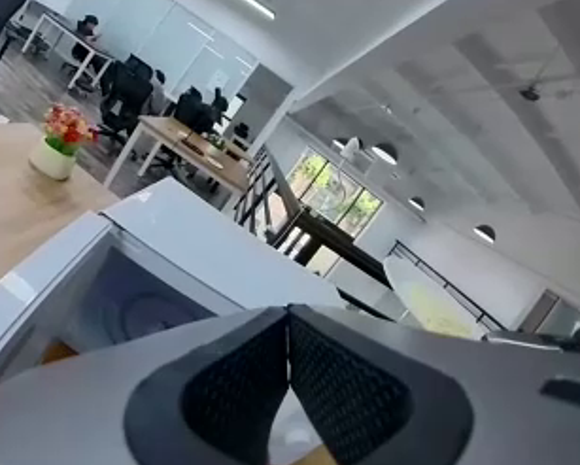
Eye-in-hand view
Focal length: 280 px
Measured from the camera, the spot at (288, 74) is 15 feet away.
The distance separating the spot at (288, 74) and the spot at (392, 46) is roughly 12 feet.
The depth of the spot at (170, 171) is 11 feet.
